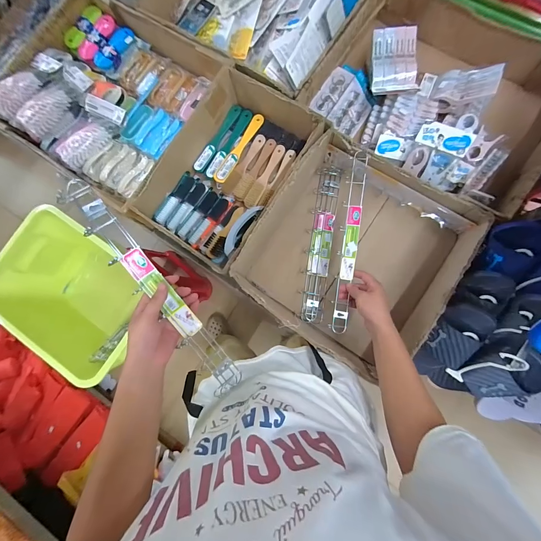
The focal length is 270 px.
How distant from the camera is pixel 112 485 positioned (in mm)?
350

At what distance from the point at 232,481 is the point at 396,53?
98.0cm

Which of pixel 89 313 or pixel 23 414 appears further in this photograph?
pixel 23 414

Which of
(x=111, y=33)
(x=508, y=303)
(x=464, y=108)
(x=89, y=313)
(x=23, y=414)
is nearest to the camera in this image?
(x=508, y=303)

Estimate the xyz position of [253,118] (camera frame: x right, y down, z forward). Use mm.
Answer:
(-47, -433, 775)

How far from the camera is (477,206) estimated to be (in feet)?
1.982

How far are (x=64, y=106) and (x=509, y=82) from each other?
1.246m

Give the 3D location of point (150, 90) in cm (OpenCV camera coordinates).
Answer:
(-35.6, -53.2, 80.3)

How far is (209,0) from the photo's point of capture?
0.827 m

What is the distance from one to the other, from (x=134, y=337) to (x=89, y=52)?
0.946 m

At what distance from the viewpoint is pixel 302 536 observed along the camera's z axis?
0.211m

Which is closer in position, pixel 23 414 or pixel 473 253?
pixel 473 253

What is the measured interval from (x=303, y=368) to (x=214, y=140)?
26.51 inches

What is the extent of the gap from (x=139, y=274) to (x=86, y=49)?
85.3cm

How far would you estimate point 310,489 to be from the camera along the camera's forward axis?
0.248 m

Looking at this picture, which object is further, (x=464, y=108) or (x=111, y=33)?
(x=111, y=33)

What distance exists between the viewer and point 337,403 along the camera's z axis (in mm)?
441

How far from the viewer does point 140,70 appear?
33.24 inches

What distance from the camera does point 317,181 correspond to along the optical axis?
2.521 ft

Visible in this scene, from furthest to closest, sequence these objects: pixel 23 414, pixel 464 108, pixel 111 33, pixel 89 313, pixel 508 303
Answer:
pixel 23 414
pixel 89 313
pixel 111 33
pixel 464 108
pixel 508 303

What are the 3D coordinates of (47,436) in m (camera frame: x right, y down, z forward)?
(-1.033, 0.770, 1.261)

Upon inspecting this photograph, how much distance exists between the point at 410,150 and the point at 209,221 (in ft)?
1.827

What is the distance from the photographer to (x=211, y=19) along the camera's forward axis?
2.659 ft
